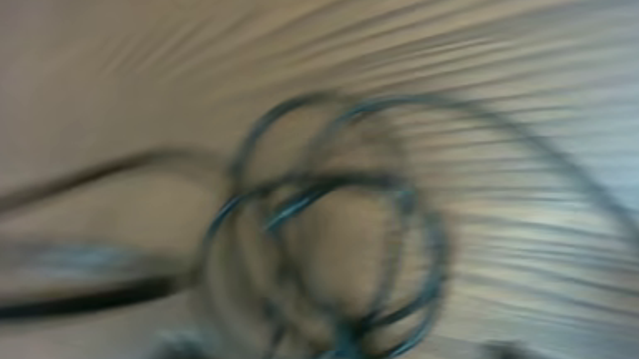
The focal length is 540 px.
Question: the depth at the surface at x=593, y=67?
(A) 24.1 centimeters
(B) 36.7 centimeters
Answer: (A) 24.1 centimeters

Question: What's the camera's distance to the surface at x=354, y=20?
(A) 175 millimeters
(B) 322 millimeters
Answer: (B) 322 millimeters

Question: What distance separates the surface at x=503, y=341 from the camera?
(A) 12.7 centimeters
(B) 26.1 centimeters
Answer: (B) 26.1 centimeters

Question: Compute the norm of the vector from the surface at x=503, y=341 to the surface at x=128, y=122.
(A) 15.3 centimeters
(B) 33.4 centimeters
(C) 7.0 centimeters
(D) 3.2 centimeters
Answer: (B) 33.4 centimeters

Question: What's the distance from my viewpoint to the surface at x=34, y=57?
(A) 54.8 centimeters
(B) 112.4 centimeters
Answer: (A) 54.8 centimeters

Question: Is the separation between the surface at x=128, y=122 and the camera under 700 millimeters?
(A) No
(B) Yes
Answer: (B) Yes

